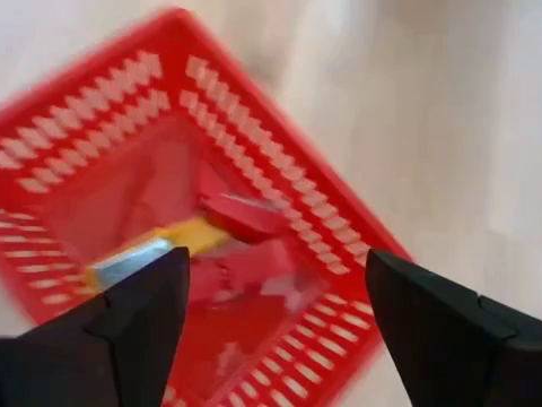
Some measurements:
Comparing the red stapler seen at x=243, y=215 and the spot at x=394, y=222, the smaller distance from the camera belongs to the red stapler seen at x=243, y=215.
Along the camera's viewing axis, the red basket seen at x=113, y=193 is 17 cm out.
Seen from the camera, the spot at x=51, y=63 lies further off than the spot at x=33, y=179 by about 3 cm.
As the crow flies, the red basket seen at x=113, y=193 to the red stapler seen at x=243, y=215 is 6 cm.
